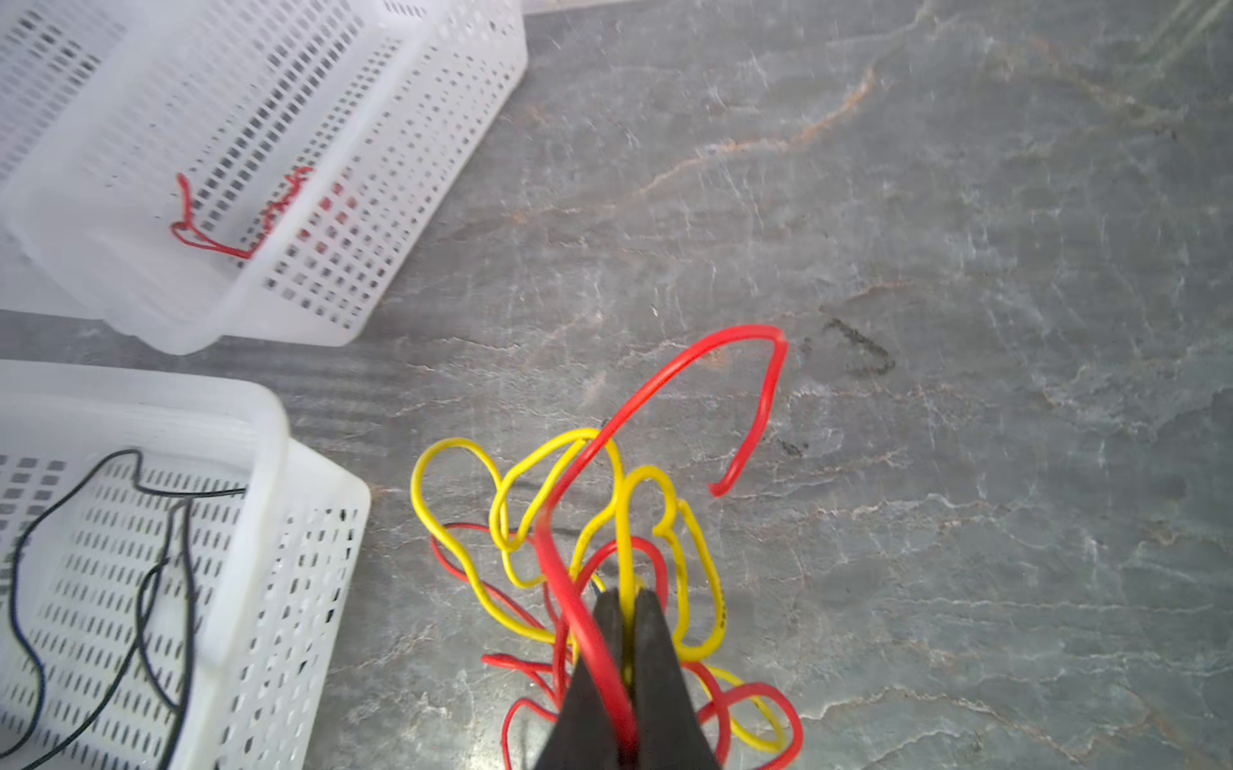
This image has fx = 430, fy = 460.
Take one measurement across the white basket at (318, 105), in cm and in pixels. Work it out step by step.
Real span ≈ 25.8 cm
Opposite edges: (125, 43), (421, 230)
Span in pixels = √((421 − 125)² + (230 − 43)²) = 350 px
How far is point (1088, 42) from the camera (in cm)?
27.2
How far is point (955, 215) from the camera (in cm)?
25.7
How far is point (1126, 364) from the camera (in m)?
0.216
